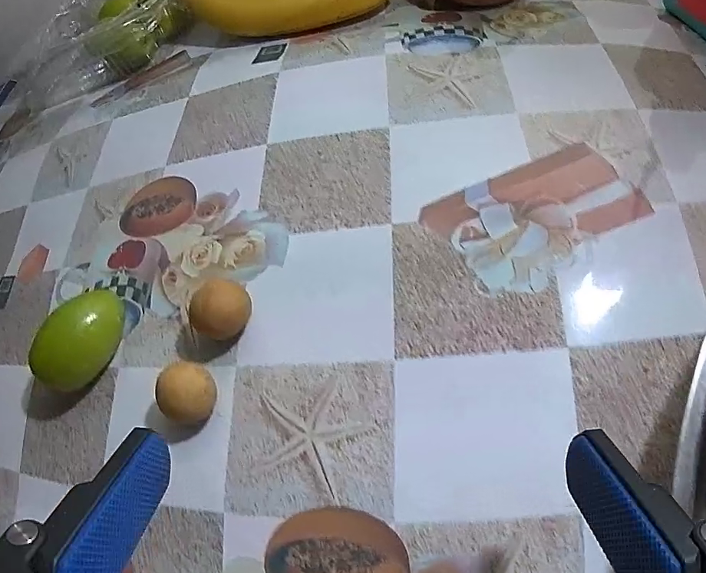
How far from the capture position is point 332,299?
7.68 inches

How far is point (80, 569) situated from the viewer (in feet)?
0.201

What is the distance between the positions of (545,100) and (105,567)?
258 millimetres

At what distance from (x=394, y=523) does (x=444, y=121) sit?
0.185m

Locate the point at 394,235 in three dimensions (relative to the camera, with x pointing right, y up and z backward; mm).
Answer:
(18, 22, -202)

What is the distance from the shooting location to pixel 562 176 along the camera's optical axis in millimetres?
195

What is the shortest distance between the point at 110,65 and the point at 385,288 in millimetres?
323

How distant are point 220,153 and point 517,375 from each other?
0.639 feet

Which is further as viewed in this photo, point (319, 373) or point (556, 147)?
point (556, 147)

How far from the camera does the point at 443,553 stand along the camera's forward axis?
141 mm

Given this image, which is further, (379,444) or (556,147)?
(556,147)

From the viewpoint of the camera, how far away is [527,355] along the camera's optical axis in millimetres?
166

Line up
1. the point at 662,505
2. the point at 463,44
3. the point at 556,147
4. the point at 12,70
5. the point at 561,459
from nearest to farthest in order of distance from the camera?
the point at 662,505, the point at 561,459, the point at 556,147, the point at 463,44, the point at 12,70

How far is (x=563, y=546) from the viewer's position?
13.1cm

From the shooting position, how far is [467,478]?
15.1 cm

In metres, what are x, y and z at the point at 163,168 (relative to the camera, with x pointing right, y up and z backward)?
(-0.114, 0.071, -0.261)

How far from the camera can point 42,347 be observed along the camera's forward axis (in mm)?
181

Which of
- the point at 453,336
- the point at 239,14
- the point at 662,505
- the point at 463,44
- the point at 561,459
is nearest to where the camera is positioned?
the point at 662,505

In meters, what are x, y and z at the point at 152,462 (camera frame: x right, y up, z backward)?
(-0.048, -0.042, -0.100)

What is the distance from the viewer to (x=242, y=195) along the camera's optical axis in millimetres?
234

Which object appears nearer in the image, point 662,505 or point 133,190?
point 662,505

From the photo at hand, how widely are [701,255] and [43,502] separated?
33.0 cm

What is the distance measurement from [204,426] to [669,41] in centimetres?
34.7
